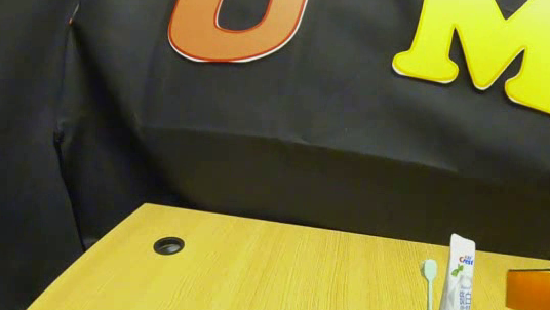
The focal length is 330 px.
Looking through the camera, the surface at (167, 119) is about 60.7cm away.
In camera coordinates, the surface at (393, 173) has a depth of 55.0cm.
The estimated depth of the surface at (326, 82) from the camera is 54.4cm.
